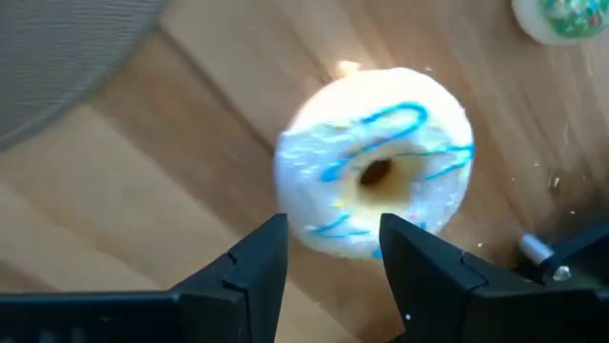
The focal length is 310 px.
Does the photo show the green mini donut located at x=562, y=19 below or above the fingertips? The green mini donut located at x=562, y=19 appears above the fingertips in the photo.
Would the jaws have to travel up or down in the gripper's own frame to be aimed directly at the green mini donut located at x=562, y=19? The gripper should go up.
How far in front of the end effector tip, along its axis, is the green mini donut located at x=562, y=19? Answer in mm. Estimated 32 millimeters.
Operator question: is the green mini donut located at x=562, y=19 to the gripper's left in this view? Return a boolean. False
